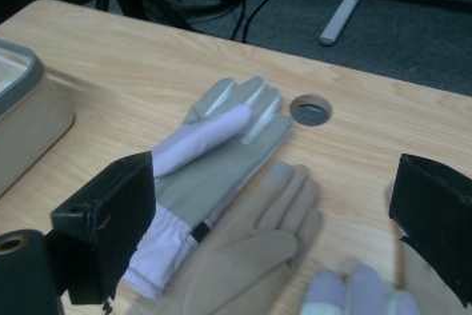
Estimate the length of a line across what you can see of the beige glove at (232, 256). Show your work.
True span ≈ 7.5 cm
Opposite edges: (210, 233), (274, 298)
Span in the image = √((274 − 210)² + (298 − 233)²) = 91 px
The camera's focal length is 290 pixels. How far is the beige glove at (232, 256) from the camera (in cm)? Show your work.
Depth = focal length × true span ÷ span in the image = 290 × 7.5 ÷ 91 = 23.9 cm
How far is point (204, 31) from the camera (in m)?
1.440
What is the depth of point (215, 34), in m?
1.419
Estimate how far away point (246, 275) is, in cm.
23.5
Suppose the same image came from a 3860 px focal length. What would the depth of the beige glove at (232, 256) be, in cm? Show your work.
Depth = focal length × true span ÷ span in the image = 3860 × 7.5 ÷ 91 = 318.1 cm
